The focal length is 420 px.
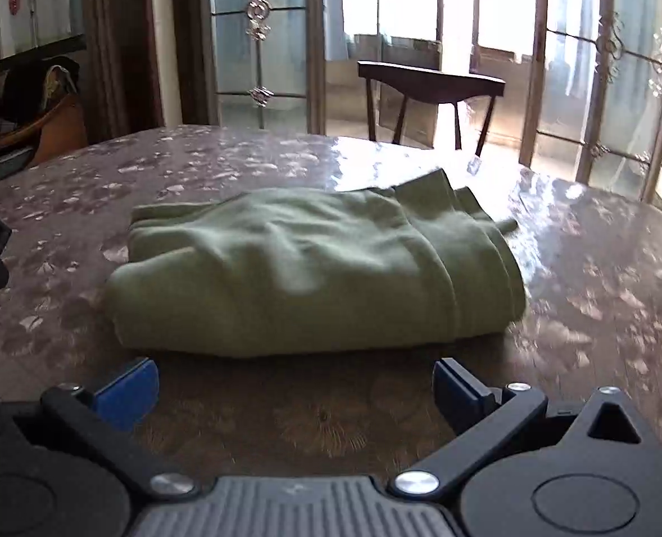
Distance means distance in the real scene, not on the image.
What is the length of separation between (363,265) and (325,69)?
97.09 inches

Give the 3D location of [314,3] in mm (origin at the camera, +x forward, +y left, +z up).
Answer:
(2145, 64, 1589)

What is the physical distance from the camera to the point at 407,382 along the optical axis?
0.247 meters

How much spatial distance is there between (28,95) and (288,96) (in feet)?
6.080

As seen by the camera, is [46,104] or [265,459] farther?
[46,104]

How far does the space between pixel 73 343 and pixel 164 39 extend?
9.251 feet

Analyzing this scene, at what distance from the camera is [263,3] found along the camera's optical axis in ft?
7.451

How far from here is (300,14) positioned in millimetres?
2254

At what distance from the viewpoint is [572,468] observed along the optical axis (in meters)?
0.055

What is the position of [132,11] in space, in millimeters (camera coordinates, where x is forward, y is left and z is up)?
(2210, 1306, 1758)

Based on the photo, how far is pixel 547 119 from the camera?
6.608 ft

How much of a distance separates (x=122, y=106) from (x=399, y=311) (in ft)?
10.107

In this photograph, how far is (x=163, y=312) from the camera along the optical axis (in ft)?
0.776

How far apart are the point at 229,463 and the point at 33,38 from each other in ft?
16.305

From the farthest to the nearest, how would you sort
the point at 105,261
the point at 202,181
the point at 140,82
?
1. the point at 140,82
2. the point at 202,181
3. the point at 105,261

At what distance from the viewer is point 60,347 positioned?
0.255 metres

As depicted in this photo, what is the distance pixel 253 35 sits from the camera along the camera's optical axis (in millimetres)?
2418

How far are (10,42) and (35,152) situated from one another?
2.834m

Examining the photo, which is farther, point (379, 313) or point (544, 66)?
point (544, 66)

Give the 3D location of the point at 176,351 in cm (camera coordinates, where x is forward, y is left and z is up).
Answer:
(26.2, 10.2, -5.6)

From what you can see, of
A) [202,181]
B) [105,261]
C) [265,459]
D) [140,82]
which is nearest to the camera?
[265,459]

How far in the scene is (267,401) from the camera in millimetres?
232

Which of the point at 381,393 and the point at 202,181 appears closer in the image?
the point at 381,393
